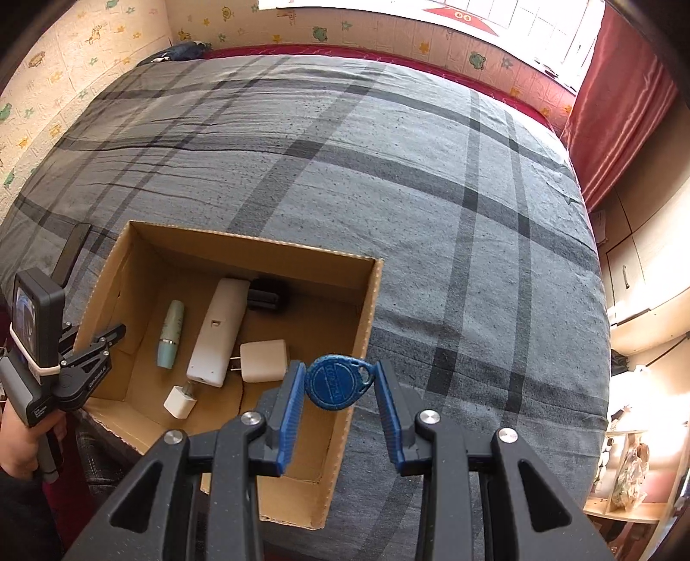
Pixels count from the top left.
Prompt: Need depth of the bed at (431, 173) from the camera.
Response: About 417mm

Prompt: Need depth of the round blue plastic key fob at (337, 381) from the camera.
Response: About 116mm

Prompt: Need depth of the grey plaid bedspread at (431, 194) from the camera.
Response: About 399mm

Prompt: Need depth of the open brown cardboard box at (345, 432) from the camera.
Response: About 164mm

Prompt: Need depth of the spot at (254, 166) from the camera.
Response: About 410mm

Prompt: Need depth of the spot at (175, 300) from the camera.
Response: About 294mm

